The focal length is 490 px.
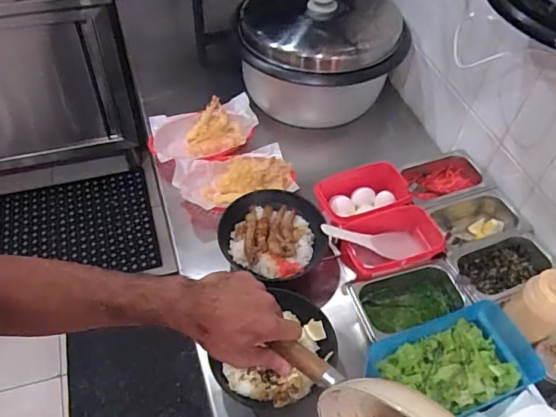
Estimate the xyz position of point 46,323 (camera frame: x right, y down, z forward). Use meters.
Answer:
(-0.234, 0.116, 0.481)

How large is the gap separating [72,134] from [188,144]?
3.601 ft

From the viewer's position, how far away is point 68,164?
2.01 metres

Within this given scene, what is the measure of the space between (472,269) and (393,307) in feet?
0.50

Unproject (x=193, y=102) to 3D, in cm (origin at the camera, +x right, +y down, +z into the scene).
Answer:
(-22.2, -27.7, 127.8)

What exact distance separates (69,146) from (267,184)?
1346mm

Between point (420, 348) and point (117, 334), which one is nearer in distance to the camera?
point (420, 348)

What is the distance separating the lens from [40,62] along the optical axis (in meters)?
1.65

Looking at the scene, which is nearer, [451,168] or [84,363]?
[451,168]

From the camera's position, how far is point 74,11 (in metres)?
1.47

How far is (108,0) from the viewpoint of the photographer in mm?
1465

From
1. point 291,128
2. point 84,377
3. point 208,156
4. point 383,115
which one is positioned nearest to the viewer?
point 208,156

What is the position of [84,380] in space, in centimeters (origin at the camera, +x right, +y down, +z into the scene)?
(-61.5, 54.5, 151.0)

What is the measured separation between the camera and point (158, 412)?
1468mm

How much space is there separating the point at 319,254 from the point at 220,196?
0.769ft

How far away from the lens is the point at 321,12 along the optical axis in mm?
1020

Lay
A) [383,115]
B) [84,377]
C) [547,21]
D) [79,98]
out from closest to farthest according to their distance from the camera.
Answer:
1. [547,21]
2. [383,115]
3. [84,377]
4. [79,98]

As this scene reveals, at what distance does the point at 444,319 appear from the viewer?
0.70 metres

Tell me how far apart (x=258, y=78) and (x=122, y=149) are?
1113 mm

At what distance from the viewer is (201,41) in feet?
3.99

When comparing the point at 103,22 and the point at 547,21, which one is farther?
the point at 103,22

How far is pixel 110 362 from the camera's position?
1.54 metres
